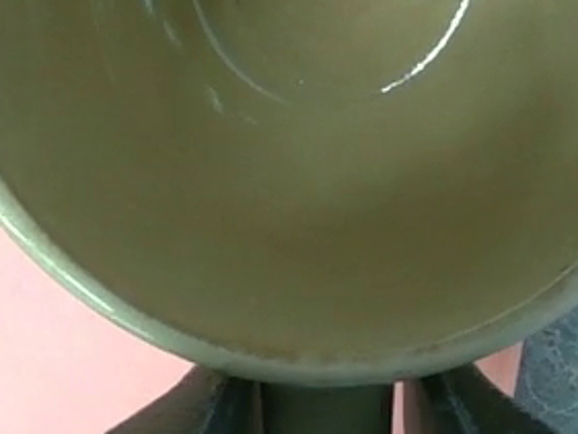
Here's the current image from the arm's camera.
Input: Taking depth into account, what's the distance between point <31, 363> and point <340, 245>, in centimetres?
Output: Approximately 11.1 centimetres.
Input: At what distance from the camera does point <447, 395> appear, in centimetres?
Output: I'd estimate 10.3 centimetres.
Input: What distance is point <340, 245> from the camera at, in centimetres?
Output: Estimated at 11.8 centimetres.
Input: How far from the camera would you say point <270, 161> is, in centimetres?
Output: Looks like 13.0 centimetres.
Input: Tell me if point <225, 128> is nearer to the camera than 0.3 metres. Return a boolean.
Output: true
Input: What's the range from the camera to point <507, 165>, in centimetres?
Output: Somewhere near 11.6 centimetres.
